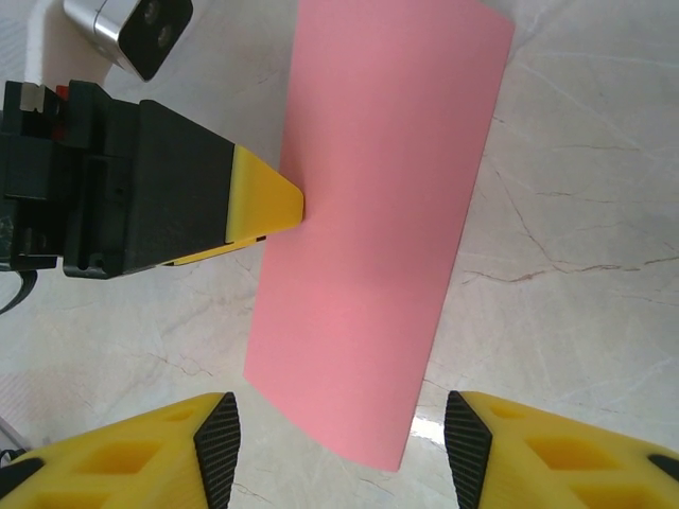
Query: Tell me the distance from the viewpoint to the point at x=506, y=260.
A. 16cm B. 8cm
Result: A. 16cm
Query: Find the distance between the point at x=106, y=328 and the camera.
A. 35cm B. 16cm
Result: A. 35cm
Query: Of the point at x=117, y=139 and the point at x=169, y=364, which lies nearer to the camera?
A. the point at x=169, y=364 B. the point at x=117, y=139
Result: B. the point at x=117, y=139
